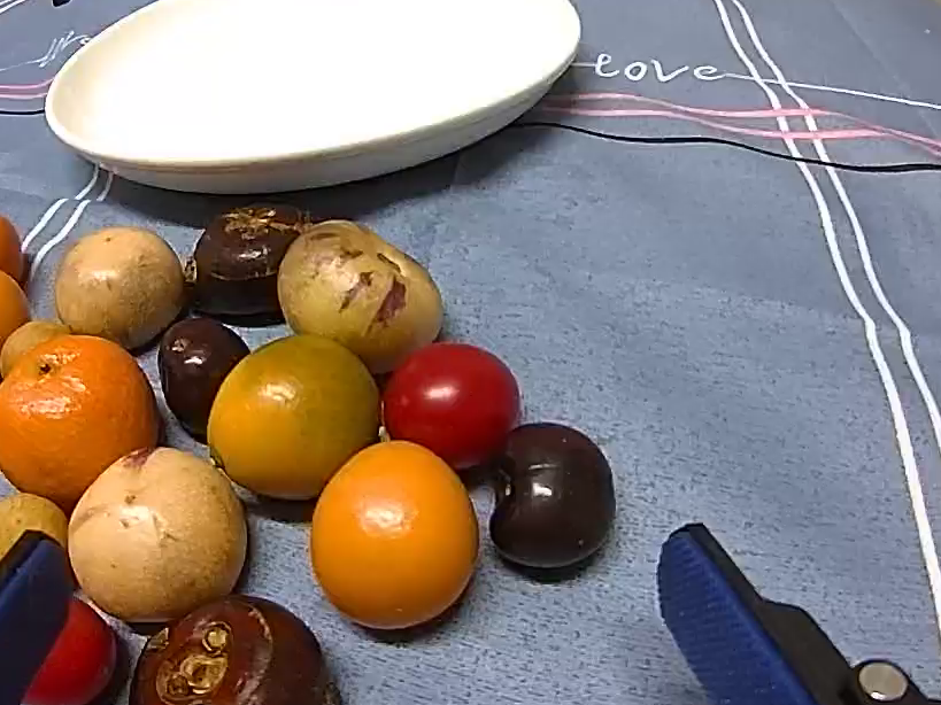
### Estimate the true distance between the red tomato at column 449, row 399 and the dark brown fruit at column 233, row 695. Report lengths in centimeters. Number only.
7.8

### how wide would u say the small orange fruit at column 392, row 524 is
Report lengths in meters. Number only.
0.035

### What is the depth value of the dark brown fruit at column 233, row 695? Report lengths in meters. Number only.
0.114

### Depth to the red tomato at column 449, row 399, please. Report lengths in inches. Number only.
6.1

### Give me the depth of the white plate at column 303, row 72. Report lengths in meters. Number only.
0.338

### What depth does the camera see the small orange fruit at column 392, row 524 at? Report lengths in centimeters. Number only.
13.1

